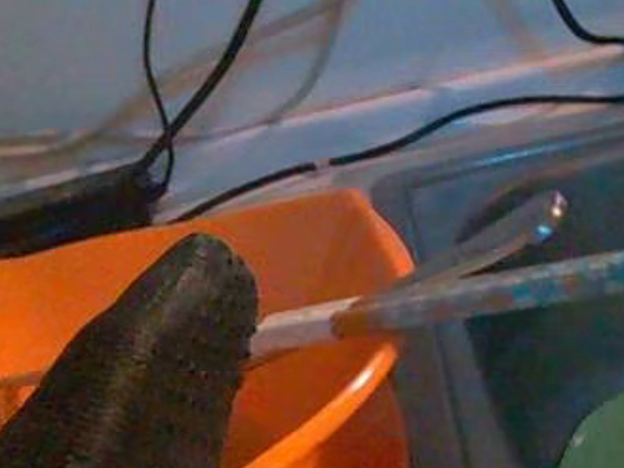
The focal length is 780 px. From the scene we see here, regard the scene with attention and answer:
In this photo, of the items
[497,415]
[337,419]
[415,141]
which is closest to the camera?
[337,419]

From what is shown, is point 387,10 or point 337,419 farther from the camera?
point 387,10

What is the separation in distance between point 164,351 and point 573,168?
1.326 feet

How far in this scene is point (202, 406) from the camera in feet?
0.282

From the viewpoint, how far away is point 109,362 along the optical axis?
76 millimetres

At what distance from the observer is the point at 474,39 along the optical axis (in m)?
0.509

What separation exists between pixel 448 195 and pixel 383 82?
0.117 meters

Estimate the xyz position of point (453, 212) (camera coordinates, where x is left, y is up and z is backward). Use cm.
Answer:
(-7.9, 1.2, -42.6)

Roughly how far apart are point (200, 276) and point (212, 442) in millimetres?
19

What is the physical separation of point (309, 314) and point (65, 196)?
1.154ft

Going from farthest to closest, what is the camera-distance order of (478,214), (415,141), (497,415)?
(415,141), (478,214), (497,415)

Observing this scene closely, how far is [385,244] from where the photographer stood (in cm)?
23.4

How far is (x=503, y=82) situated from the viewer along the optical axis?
0.516m

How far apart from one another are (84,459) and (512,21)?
1.601ft

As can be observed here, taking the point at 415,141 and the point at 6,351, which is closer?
the point at 6,351

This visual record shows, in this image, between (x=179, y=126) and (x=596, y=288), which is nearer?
(x=596, y=288)

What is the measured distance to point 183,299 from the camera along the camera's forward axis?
89 mm

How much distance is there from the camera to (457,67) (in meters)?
0.519

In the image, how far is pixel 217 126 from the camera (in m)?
0.538

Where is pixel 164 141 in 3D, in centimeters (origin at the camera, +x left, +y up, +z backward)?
(9.0, 5.7, -49.8)

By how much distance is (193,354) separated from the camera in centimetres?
8.6

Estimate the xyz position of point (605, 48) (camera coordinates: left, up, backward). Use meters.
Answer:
(-0.200, 0.126, -0.501)

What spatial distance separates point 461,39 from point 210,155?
0.615 feet
